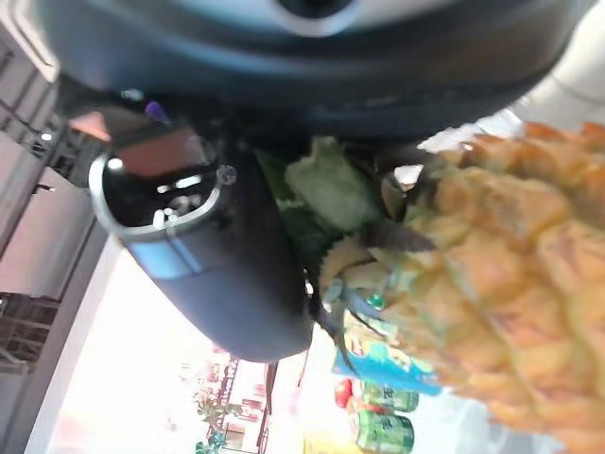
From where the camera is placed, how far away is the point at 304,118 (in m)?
0.06

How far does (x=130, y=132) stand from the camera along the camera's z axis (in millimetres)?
48

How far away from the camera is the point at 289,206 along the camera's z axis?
0.09 metres

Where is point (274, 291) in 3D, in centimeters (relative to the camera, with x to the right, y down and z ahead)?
(-0.6, 1.5, 7.5)

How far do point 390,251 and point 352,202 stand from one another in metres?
0.02

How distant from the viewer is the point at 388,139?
0.06 meters

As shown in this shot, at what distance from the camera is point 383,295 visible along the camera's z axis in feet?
0.25

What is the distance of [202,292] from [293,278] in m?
0.03

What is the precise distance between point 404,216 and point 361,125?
0.03 m

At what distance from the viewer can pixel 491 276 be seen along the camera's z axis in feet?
0.20

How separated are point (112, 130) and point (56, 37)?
16 millimetres

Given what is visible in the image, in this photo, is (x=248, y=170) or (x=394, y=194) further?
(x=394, y=194)

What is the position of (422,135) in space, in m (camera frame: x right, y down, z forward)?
(0.027, -0.022, 0.062)

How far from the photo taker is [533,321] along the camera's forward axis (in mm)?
63

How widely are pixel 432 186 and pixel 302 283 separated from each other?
0.04 meters

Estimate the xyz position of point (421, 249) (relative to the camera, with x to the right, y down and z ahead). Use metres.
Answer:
(0.031, 0.003, 0.070)

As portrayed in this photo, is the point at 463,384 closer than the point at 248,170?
No

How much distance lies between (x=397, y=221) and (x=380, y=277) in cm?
1.6

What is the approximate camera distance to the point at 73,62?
0.04m

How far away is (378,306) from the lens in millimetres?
78

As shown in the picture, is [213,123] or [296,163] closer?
[213,123]
